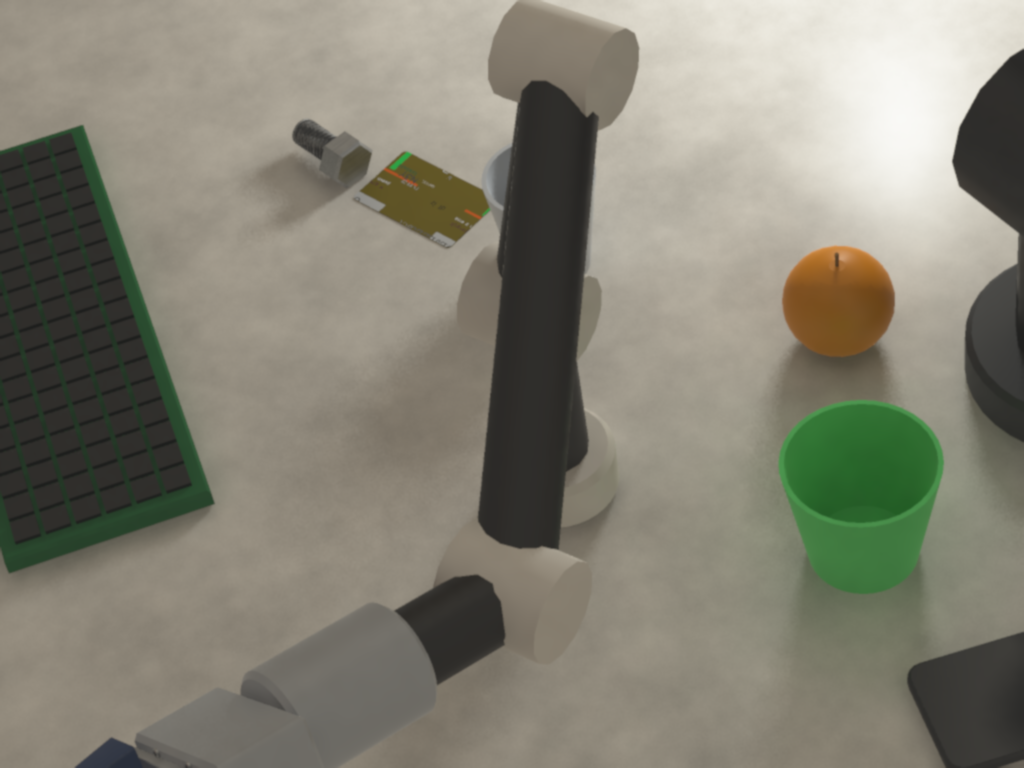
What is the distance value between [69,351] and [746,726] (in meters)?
0.51

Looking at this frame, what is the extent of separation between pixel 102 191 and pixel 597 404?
0.39 metres

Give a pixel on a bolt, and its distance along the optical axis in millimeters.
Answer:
[334,152], 1776 millimeters

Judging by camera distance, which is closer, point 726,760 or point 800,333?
point 726,760

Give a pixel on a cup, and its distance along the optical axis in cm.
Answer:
[862, 485], 155.5 cm

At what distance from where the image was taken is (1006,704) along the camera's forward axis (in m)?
1.46

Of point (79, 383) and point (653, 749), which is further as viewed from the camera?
point (79, 383)

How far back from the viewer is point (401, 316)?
5.622ft

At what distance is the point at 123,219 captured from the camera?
180.3 centimetres

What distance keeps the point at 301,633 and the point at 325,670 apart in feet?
0.95

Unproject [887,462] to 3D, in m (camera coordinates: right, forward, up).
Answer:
(0.216, 1.538, -0.045)

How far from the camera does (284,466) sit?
1.64 meters

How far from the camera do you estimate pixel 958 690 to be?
1468mm

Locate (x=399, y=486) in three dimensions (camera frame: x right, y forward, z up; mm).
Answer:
(-68, 1621, -62)

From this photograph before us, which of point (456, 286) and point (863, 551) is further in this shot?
point (456, 286)

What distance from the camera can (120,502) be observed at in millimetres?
1616

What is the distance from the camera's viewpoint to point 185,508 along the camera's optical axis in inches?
63.80

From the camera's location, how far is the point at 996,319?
1.61m

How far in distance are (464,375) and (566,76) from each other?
0.33 metres
